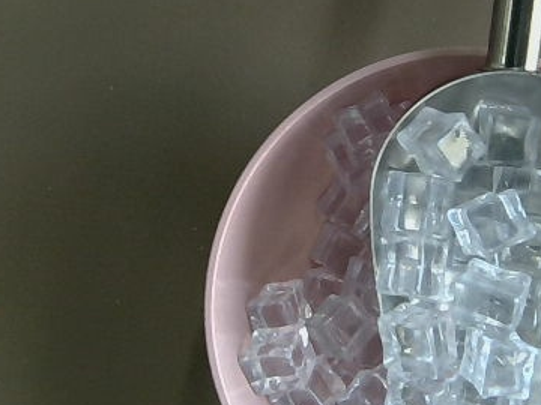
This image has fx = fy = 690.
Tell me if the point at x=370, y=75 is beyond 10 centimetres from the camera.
yes
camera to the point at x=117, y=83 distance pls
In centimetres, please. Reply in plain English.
It's 36.0 centimetres away.
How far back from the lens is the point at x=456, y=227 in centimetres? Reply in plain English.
Roughly 26.4 centimetres.
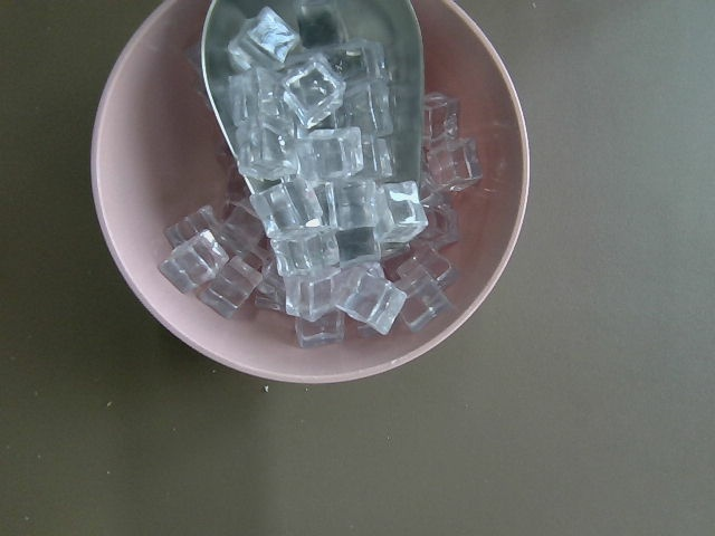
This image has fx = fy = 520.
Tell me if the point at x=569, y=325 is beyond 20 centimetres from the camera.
yes
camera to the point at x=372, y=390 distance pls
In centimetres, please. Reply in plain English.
It's 33.4 centimetres away.
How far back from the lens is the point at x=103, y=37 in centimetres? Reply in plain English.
Roughly 32.7 centimetres.
